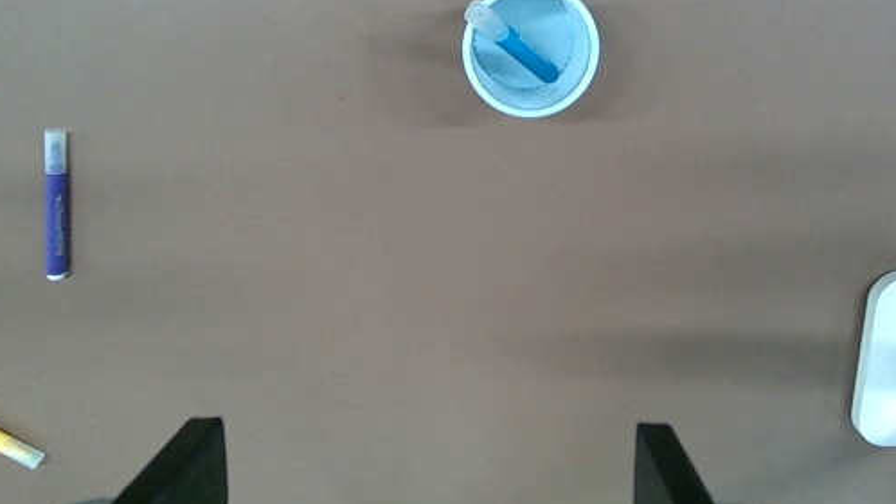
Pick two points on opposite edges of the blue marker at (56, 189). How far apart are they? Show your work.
Real size ≈ 13.1 cm
Opposite edges: (56, 130), (58, 279)
Size in pixels = √((58 - 56)² + (279 - 130)²) = 149 px
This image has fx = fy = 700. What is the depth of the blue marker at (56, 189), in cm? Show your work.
Distance = focal length · real size / size in pixels = 700 · 13.1 / 149 = 61.5 cm
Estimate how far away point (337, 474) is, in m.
0.659
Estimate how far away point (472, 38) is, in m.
0.498
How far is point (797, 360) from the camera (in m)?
0.623
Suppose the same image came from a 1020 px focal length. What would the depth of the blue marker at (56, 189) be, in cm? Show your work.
Distance = focal length · real size / size in pixels = 1020 · 13.1 / 149 = 89.7 cm
